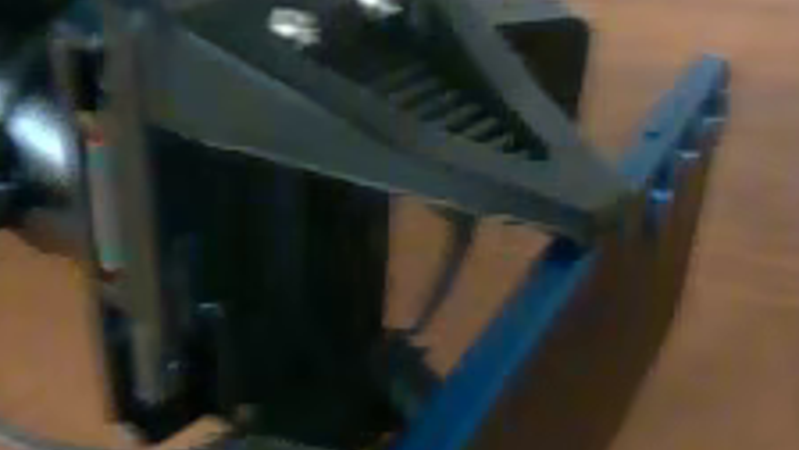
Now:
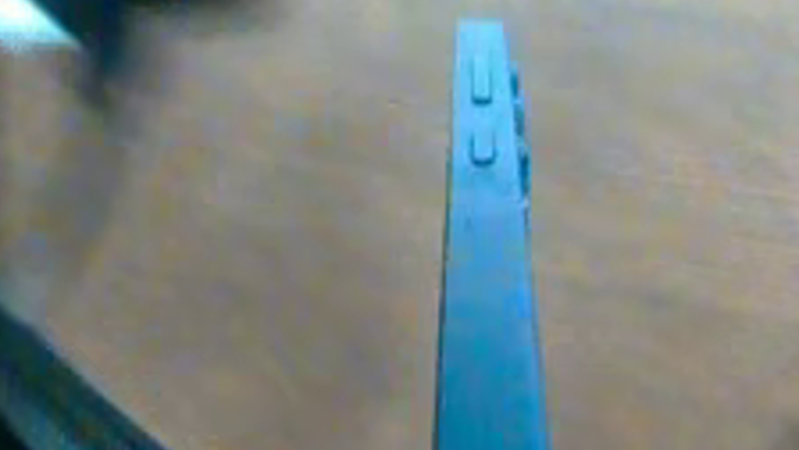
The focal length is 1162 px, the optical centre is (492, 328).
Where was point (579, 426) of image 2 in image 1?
[738, 410]
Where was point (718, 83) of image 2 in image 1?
out of view
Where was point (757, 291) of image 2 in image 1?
out of view
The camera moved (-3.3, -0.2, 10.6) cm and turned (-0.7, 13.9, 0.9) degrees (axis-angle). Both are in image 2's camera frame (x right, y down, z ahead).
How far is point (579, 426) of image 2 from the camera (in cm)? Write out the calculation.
Match in image 1: (738, 410)
Lens distortion: small
Corrected for the turn = (738, 410) rotated by (0.7, -13.9, -0.9) degrees = (454, 392)
Parallax in x = 454 - 579 = -125 px
Pixels from centre = 454 - 492 = -38 px
Depth = (focal length × move right - pixels from centre × move ahead) / parallax = (1162 × (-3.3) - (-38) × 10.6) / (-125) = (-3834.6 - (-402.8)) / (-125) = -3431.8 / (-125) = 27.5 cm
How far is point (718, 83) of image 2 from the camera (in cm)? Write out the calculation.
Match in image 1: out of view, so can't triangulate
Estimated depth ≈ 33.3 cm
